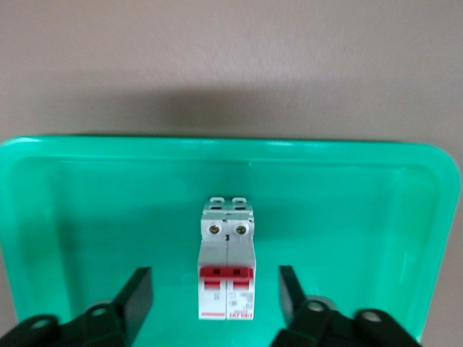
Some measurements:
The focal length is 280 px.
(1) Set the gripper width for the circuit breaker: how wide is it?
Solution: 1.4 inches
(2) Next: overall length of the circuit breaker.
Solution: 3.2 inches
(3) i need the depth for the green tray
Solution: 9.1 inches
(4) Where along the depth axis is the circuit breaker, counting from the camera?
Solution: 6.9 inches
